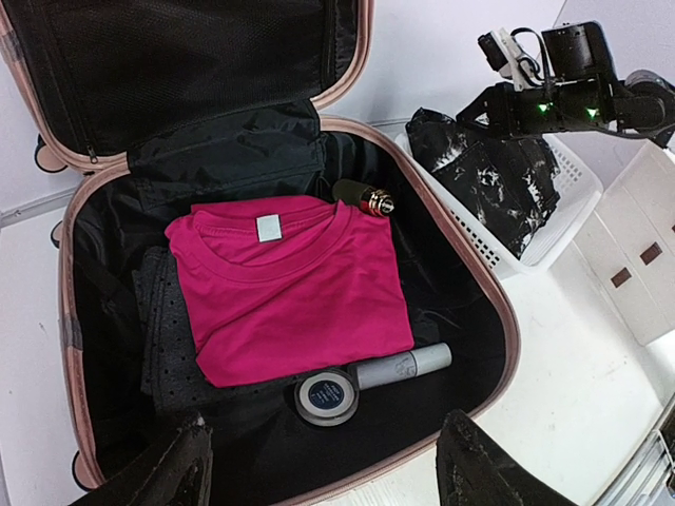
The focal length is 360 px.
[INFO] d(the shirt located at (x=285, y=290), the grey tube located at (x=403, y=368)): 15.1 cm.
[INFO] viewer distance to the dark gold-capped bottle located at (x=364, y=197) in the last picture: 43.7 cm.
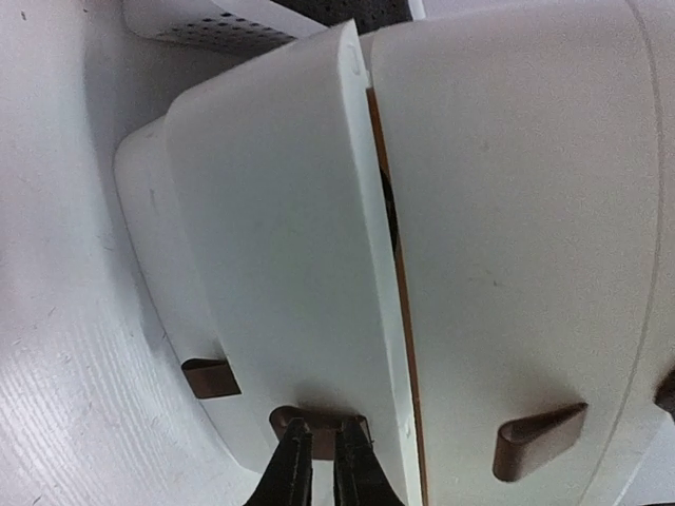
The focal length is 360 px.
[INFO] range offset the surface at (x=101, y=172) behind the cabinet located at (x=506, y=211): 7.6 cm.
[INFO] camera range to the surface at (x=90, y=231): 15.8 cm.
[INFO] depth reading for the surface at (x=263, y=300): 12.0 cm.
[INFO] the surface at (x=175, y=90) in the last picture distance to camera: 20.0 cm.
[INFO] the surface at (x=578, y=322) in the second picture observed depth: 8.5 cm.
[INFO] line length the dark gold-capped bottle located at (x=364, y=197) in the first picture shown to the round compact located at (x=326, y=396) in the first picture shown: 23.6 cm.
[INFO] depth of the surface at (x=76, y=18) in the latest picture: 13.5 cm.
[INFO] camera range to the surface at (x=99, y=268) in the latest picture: 16.3 cm.
